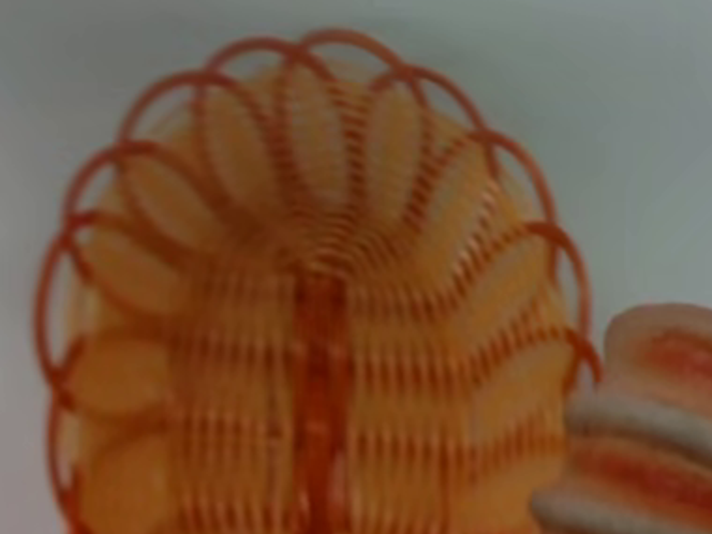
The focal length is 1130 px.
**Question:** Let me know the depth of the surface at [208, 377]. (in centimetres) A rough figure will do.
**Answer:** Approx. 31 centimetres

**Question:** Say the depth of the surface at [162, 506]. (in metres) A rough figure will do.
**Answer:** Approx. 0.29 metres

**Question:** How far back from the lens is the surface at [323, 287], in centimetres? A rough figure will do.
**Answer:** Approx. 33 centimetres

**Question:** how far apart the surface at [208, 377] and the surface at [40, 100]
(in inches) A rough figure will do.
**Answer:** Approx. 4 inches

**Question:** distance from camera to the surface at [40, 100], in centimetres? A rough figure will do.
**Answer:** Approx. 35 centimetres

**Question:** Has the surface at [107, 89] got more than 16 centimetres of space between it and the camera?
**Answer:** Yes

